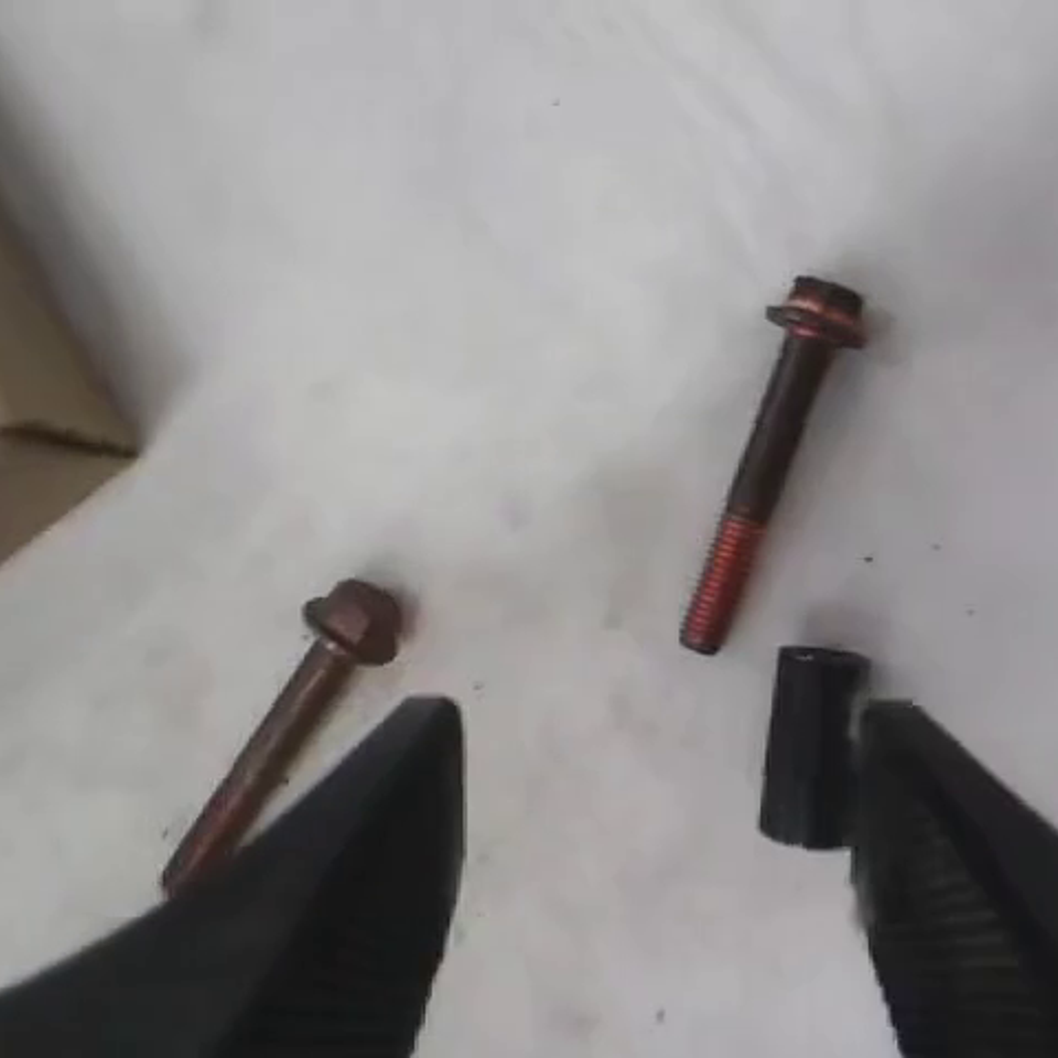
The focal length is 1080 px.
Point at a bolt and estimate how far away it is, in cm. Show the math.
Position in the image: (765, 463)
Edges: (737, 613), (827, 283)
Size in the image = sqrt((827 - 737)^2 + (613 - 283)^2) = 342 px
True size: about 6.6 cm
Distance from the camera = focal length * true size / size in the image = 1080 * 6.6 / 342 = 20.8 cm
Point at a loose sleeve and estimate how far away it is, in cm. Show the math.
Position in the image: (814, 743)
Edges: (802, 847), (824, 649)
Size in the image = sqrt((824 - 802)^2 + (847 - 649)^2) = 199 px
True size: about 3.5 cm
Distance from the camera = focal length * true size / size in the image = 1080 * 3.5 / 199 = 19.0 cm
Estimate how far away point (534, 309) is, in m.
0.224
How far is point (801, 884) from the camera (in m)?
0.208
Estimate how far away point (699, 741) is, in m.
0.213
